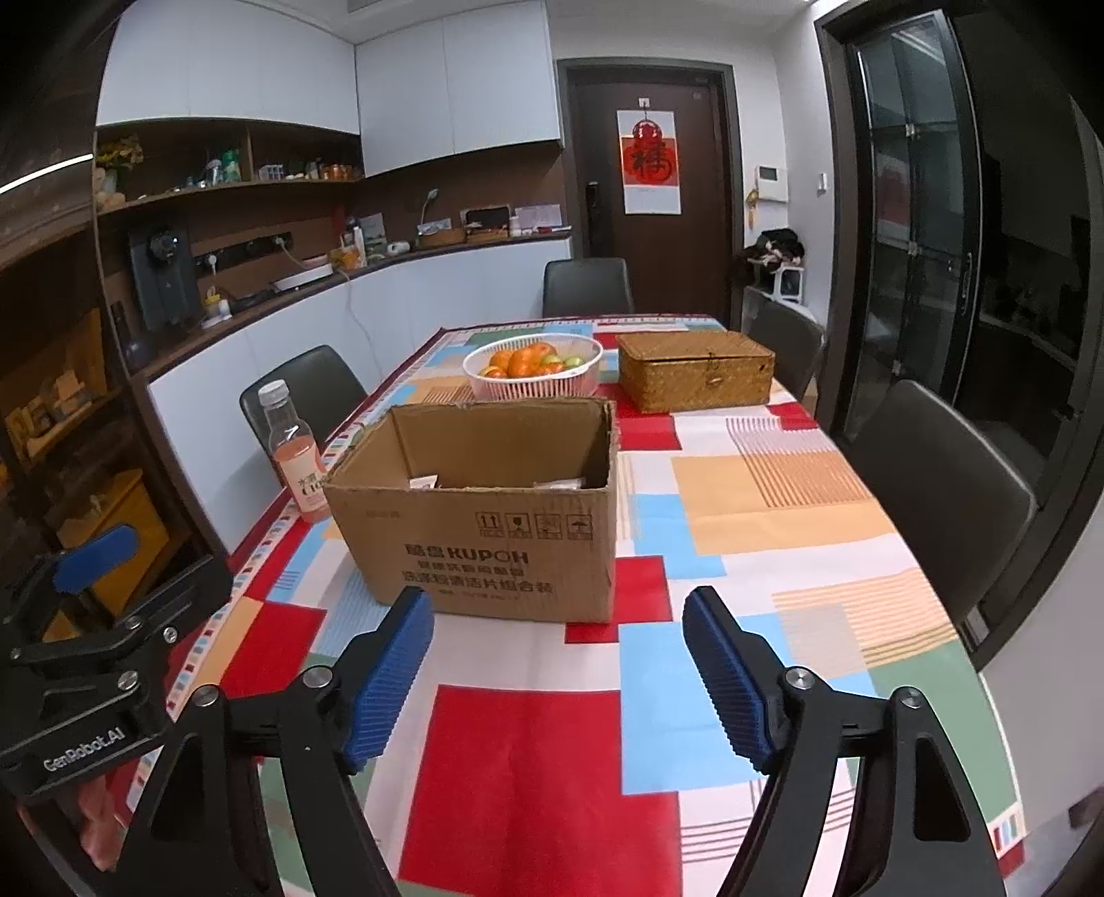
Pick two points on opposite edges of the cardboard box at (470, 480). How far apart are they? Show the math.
Real size ≈ 20.3 cm
Opposite edges: (470, 404), (470, 614)
Apparent size = 614 - 404 = 210 px
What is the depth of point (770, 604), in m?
0.355
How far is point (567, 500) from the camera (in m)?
0.279
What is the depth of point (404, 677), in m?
0.096
